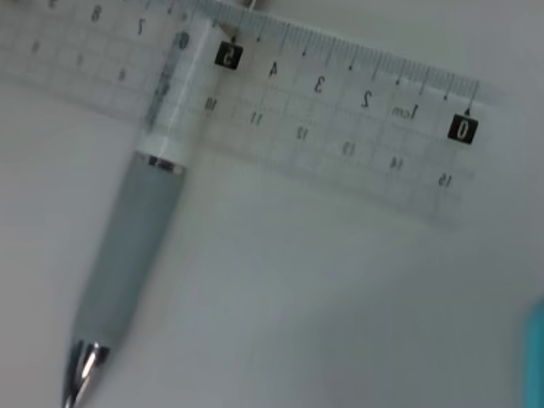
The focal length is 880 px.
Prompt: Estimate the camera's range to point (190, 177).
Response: 19.2 cm.

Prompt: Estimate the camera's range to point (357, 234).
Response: 18.8 cm.

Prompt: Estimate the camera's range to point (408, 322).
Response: 18.6 cm.

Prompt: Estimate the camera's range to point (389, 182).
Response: 17.6 cm.

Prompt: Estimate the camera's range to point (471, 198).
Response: 18.7 cm.

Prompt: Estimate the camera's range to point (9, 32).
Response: 19.8 cm.

